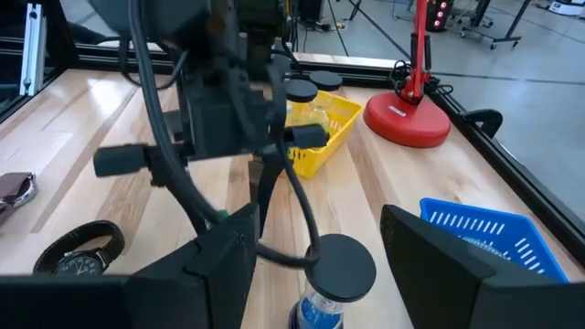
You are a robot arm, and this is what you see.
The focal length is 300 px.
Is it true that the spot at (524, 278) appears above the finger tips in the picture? no
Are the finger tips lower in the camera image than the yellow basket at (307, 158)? yes
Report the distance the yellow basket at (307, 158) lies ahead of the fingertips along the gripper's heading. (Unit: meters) 0.254 meters
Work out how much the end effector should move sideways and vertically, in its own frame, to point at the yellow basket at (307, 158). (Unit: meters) right 0.007 meters, down 0.064 meters
